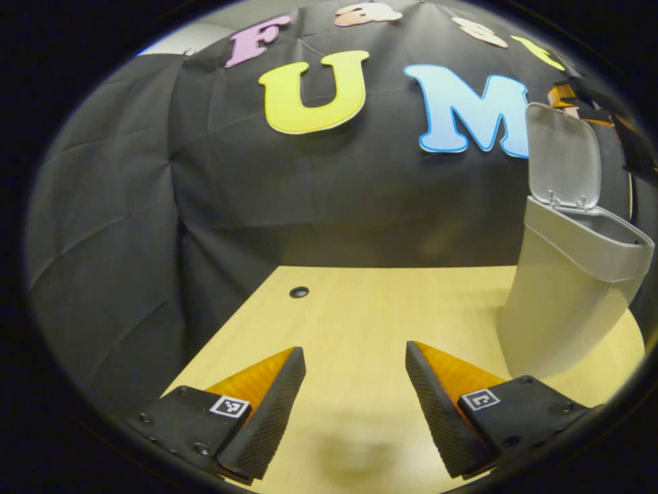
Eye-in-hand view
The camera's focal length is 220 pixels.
Could you work out the distance between the pale wooden desktop at [357, 309] and pixel [466, 318]?
That's roughly 10.0in.
Between pixel [396, 305] and pixel [466, 318], which is at greater depth?
Looks like pixel [396, 305].
i need the depth for the pale wooden desktop at [357, 309]
It's 19.3in away.
camera to pixel [364, 409] distance pls
9.7in or so.
Can you tell how far pixel [391, 313] is from the camera?
18.0in.
Need depth of pixel [280, 143] from the camera.
21.7in, roughly.
Tell me the distance from the camera to pixel [343, 319].
Roughly 18.3in from the viewpoint.
Report the depth value at pixel [476, 137].
About 15.4in from the camera.
